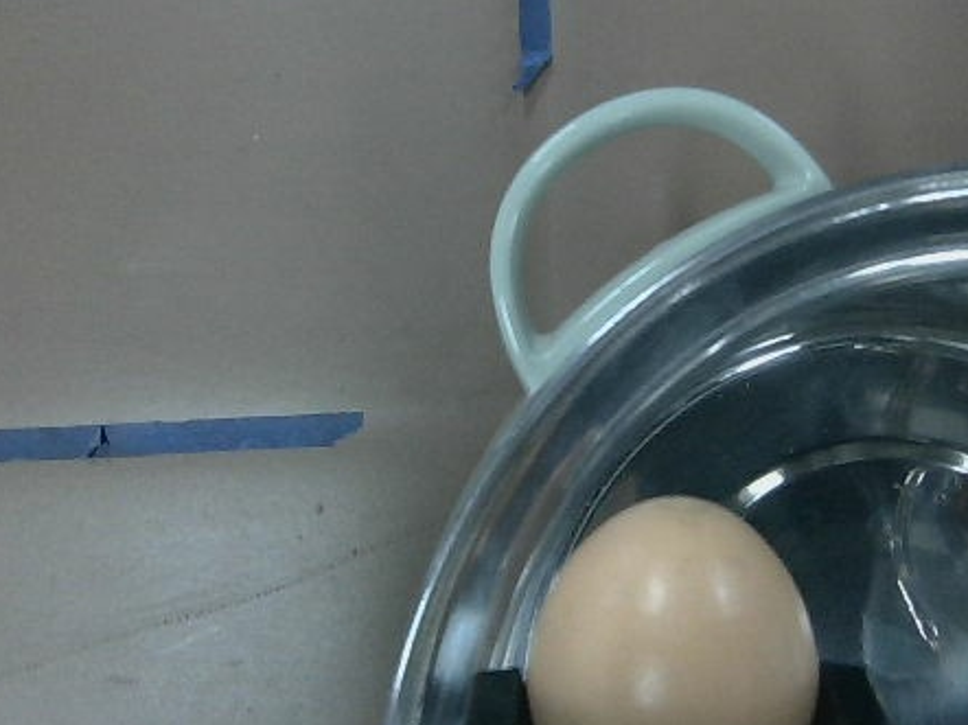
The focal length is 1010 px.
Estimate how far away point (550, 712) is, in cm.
15.0
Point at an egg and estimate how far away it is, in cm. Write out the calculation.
Location: (673, 649)
Endpoints: (528, 694), (815, 694)
Size in the image = 815 − 528 = 287 px
True size ≈ 4.2 cm
Depth = focal length × true size ÷ size in the image = 1010 × 4.2 ÷ 287 = 14.8 cm
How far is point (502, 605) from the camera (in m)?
0.184
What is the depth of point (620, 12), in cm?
31.6
